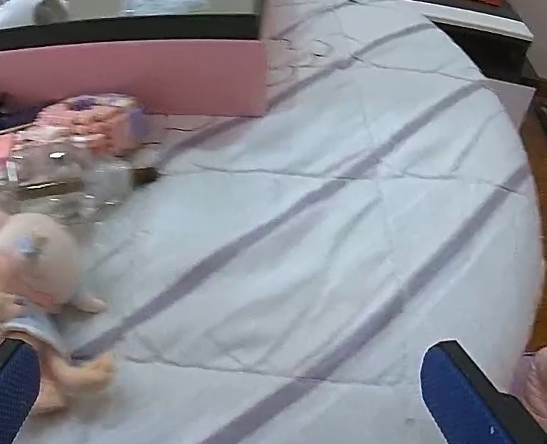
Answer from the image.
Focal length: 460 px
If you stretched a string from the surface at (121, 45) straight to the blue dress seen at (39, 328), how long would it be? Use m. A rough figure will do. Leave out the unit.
0.14
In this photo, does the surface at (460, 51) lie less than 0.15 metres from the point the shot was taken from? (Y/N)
N.
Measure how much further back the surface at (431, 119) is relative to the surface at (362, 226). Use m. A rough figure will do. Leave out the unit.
0.05
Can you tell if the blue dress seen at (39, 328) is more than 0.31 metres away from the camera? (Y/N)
N.
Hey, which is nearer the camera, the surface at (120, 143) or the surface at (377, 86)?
surface at (120, 143)
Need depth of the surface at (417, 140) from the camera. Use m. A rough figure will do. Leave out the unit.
0.23
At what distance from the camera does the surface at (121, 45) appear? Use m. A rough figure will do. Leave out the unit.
0.21
